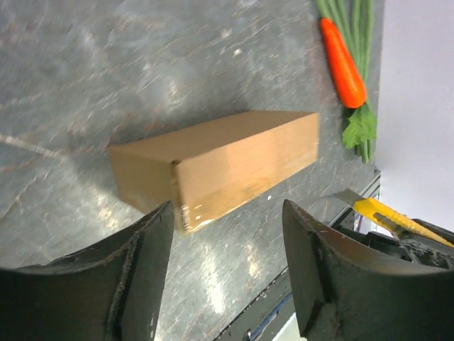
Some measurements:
What's the sideways correction so the jaws line up with the brown cardboard carton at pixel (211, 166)?
Answer:
left: 10 millimeters
For alignment with the small orange carrot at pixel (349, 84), what lateral step should the arm take?
[A] left: 206 millimeters [B] right: 206 millimeters
Answer:
B
Determine if the end effector, advanced 500 millimeters along its pointing direction, would still be short of the small orange carrot.
[A] Yes [B] No
Answer:
B
Tell me the distance between the camera and the brown cardboard carton.
[A] 381 millimeters [B] 184 millimeters
Answer:
B
Where is the yellow utility knife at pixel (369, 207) left-right relative to the gripper fingers, and how far?
[A] right: 127 millimeters [B] left: 127 millimeters
Answer:
A
